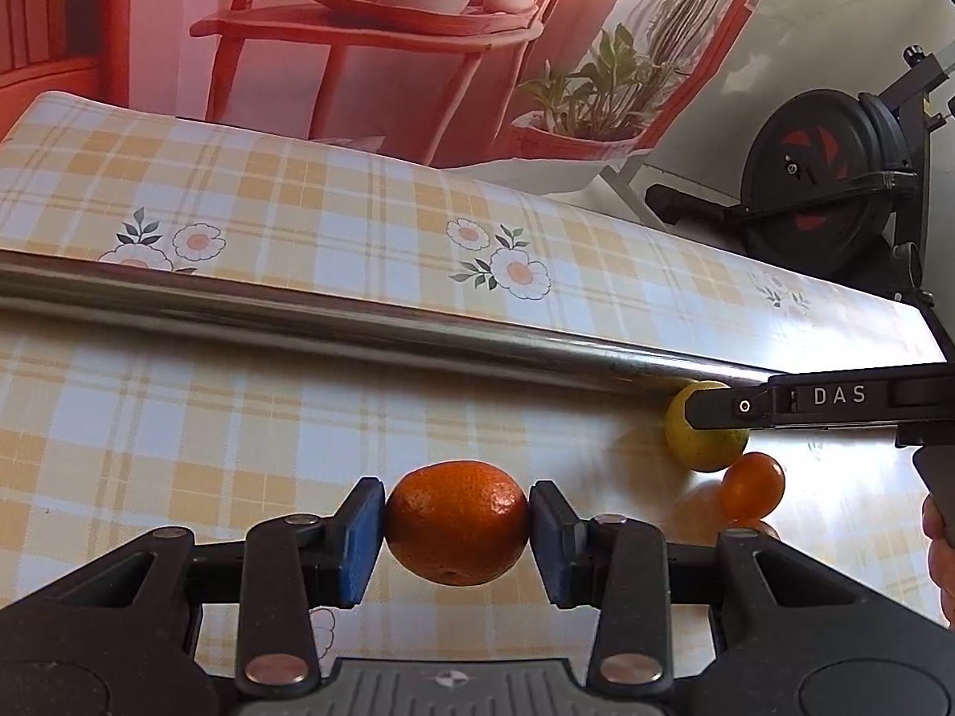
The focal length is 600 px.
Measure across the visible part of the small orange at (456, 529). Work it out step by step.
Real size ~ 3.1 cm
Edge pixels: (456, 460), (456, 585)
Apparent size = 585 - 460 = 125 px
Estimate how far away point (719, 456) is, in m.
0.278
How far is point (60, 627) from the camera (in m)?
0.059
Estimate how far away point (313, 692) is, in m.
0.056
